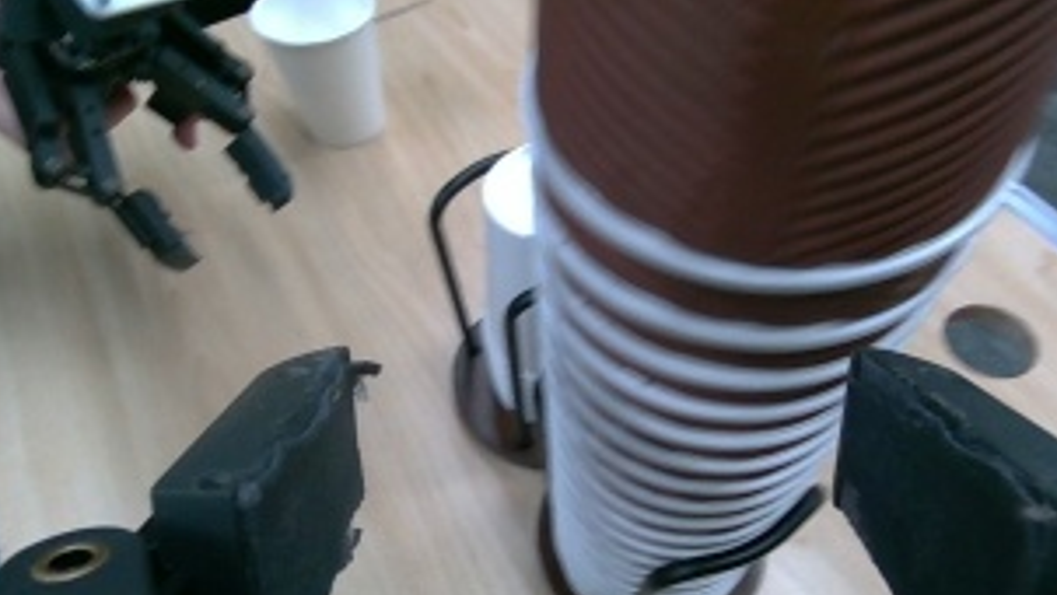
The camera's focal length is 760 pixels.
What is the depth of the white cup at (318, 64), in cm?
50.4
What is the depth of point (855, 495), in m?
0.098
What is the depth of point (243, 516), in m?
0.067
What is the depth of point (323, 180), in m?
0.519
